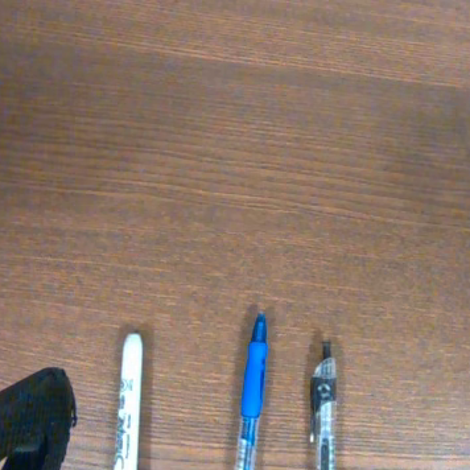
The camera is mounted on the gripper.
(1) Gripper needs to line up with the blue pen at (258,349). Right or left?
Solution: Left.
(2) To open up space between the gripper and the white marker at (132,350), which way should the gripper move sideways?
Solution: Right.
